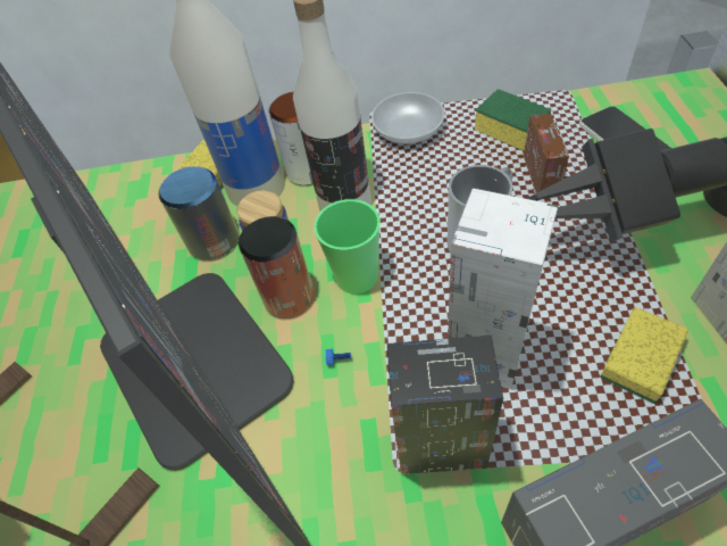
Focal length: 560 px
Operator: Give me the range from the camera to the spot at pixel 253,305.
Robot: 71.6 cm
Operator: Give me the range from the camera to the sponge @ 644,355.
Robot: 59.4 cm
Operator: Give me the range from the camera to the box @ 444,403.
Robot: 43.5 cm
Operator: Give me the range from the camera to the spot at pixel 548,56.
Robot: 112.8 cm
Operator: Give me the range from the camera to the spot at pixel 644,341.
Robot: 60.3 cm
